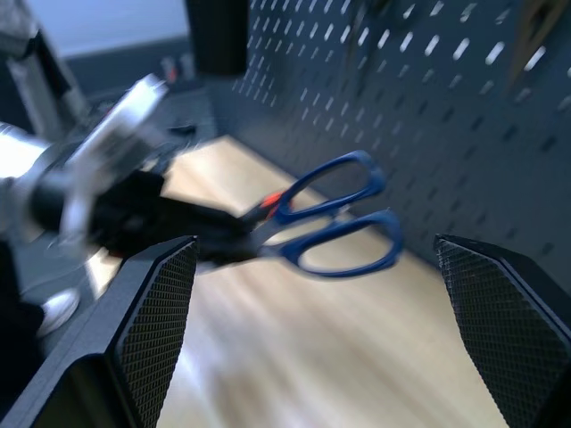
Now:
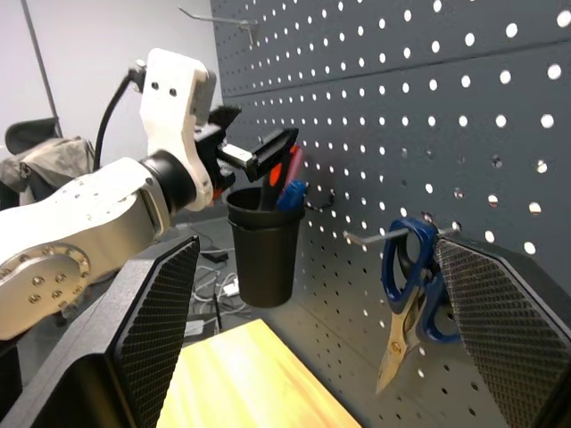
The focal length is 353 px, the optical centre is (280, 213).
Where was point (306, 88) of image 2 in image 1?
out of view
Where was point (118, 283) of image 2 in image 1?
on the gripper
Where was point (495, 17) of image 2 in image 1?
out of view
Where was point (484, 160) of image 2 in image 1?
out of view
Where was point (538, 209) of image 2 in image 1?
out of view
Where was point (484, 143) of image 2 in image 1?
out of view
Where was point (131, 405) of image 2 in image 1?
on the gripper
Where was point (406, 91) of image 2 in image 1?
out of view
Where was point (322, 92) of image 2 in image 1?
out of view
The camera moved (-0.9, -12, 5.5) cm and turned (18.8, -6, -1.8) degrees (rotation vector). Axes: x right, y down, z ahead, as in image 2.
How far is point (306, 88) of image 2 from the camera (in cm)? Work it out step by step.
In image 1: out of view, so can't triangulate
Depth by eye ≈ 35.5 cm
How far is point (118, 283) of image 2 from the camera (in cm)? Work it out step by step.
In image 1: it moves with the camera, so can't triangulate
Depth by eye ≈ 7.4 cm
